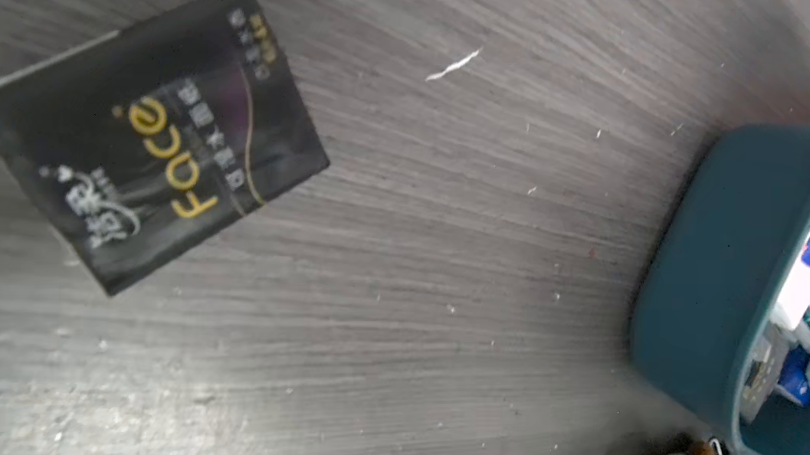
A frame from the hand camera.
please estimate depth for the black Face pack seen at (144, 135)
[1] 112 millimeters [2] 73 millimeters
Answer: [1] 112 millimeters
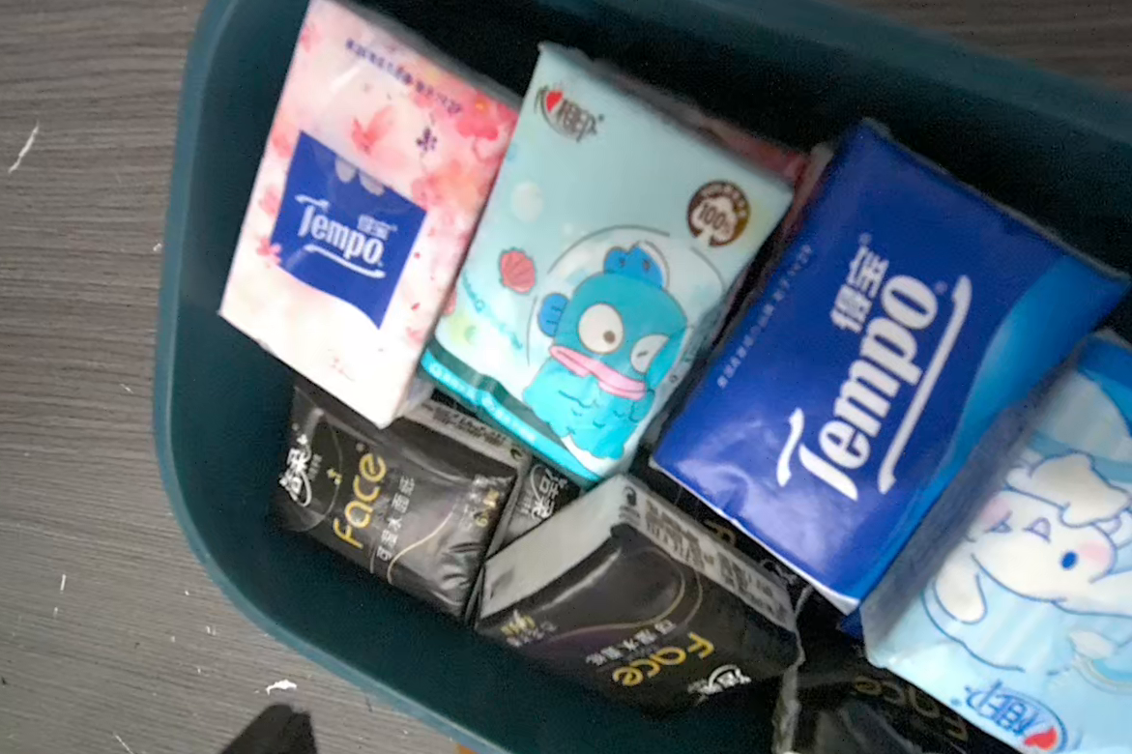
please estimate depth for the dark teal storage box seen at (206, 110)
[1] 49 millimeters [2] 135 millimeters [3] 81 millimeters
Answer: [2] 135 millimeters
